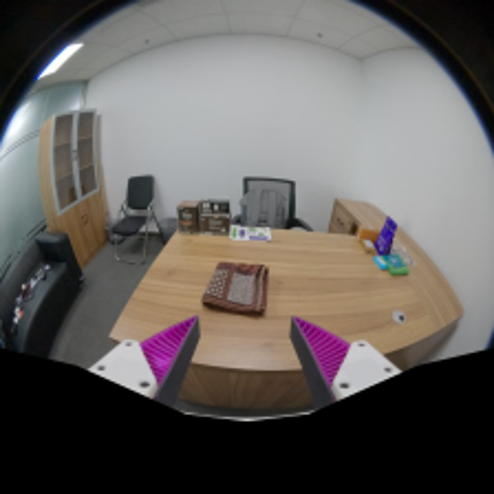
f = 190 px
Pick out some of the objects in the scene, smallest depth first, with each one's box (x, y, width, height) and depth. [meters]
1. brown folded cloth: [203, 262, 66, 51], 0.575 m
2. green packet: [382, 254, 28, 22], 0.722 m
3. purple box: [375, 216, 22, 40], 0.809 m
4. brown cardboard box: [176, 201, 22, 33], 0.848 m
5. brown cardboard box: [198, 214, 31, 22], 0.884 m
6. orange box: [357, 227, 22, 16], 0.913 m
7. white paper booklet: [229, 225, 42, 15], 0.947 m
8. gray backpack: [240, 190, 47, 39], 1.347 m
9. black office chair: [232, 176, 81, 56], 1.373 m
10. wooden cabinet: [329, 198, 30, 38], 1.471 m
11. black office chair: [110, 176, 49, 89], 2.055 m

